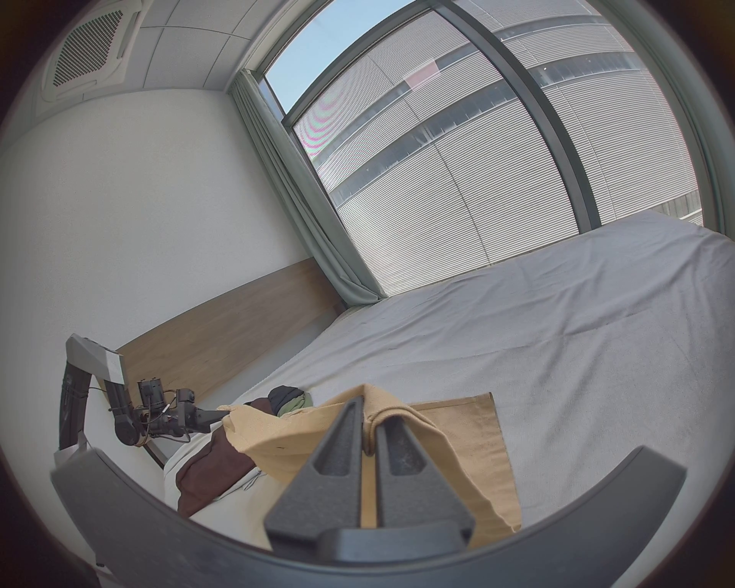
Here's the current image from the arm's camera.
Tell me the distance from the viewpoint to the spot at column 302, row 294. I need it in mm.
About 1275 millimetres.
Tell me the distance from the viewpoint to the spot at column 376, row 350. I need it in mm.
About 660 millimetres.
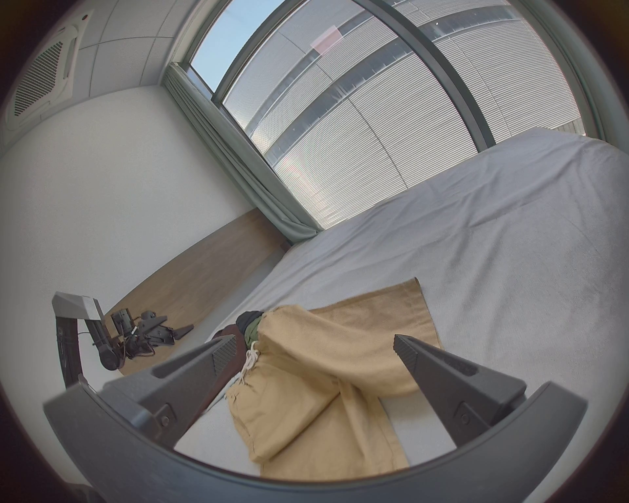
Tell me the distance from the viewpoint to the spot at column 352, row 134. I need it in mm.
About 950 millimetres.
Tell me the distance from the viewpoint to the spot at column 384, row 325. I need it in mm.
About 266 millimetres.
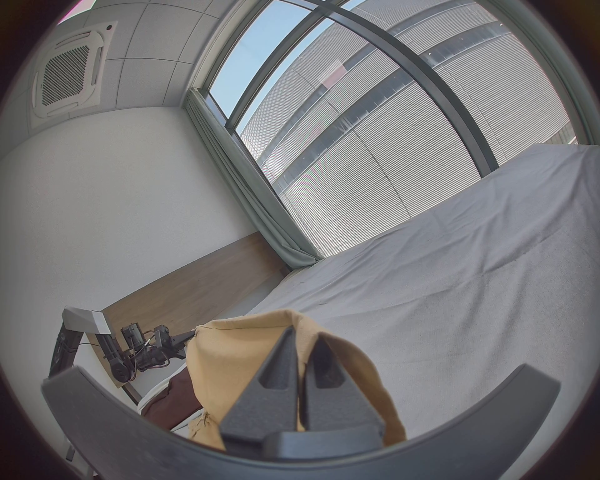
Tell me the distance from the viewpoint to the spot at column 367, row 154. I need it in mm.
About 901 millimetres.
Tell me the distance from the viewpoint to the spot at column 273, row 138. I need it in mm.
About 1214 millimetres.
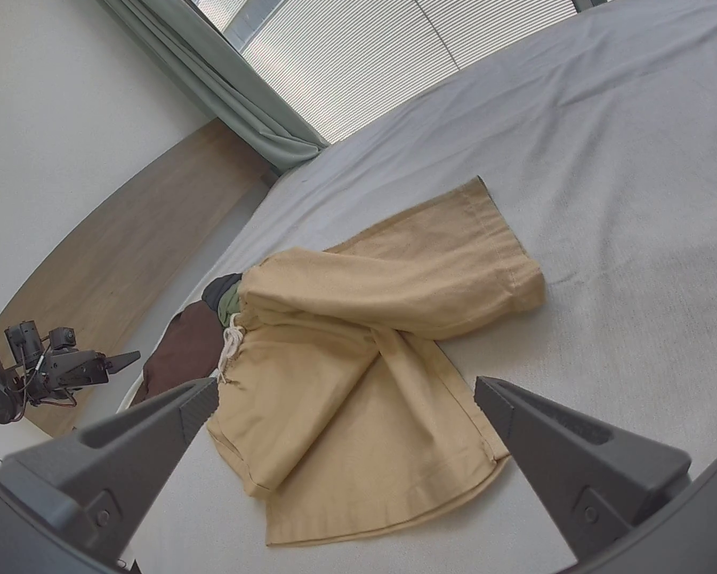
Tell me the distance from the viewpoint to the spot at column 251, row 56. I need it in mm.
About 946 millimetres.
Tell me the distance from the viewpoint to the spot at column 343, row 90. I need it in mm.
About 1026 millimetres.
